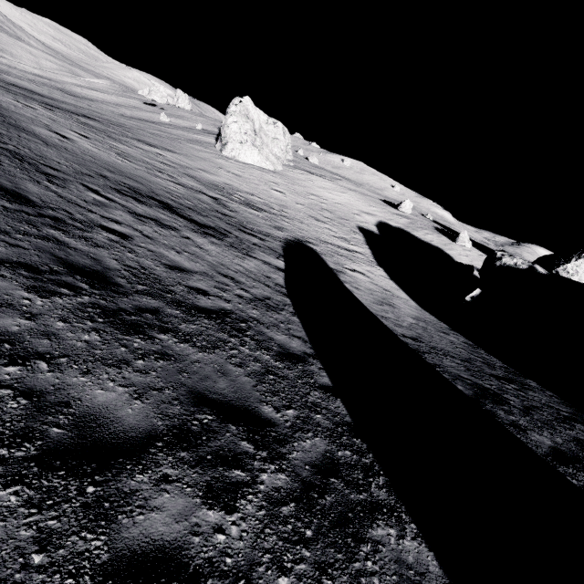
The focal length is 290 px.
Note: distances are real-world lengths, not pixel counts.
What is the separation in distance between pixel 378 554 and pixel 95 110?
5249 cm

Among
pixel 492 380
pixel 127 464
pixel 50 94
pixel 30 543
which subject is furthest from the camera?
pixel 50 94

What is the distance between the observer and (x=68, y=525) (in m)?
2.23

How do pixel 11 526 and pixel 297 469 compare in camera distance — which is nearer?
pixel 11 526

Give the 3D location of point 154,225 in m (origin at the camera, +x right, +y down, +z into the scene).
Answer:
(-4.85, -2.34, 10.32)

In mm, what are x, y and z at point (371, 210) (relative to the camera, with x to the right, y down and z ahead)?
(10032, -10261, 36688)

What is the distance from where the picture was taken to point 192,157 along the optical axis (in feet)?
93.1

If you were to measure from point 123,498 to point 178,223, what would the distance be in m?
10.9

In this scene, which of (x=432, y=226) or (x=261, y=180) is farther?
(x=432, y=226)

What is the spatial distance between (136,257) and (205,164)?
77.6 feet

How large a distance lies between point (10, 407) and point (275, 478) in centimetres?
281

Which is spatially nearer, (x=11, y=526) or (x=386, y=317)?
(x=11, y=526)

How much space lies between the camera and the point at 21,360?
3.29 metres

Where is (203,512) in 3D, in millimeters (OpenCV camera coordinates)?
(-832, 2081, 2758)

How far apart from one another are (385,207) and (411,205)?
3.41 m

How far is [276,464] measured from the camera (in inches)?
143

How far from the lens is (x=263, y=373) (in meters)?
5.38

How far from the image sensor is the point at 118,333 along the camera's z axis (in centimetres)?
451

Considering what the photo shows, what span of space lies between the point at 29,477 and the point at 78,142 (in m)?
19.1

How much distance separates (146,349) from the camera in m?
4.48

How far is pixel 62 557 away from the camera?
2.06m

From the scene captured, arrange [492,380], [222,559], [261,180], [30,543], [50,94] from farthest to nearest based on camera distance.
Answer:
[50,94] > [261,180] > [492,380] > [222,559] > [30,543]

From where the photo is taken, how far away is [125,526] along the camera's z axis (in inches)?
93.8
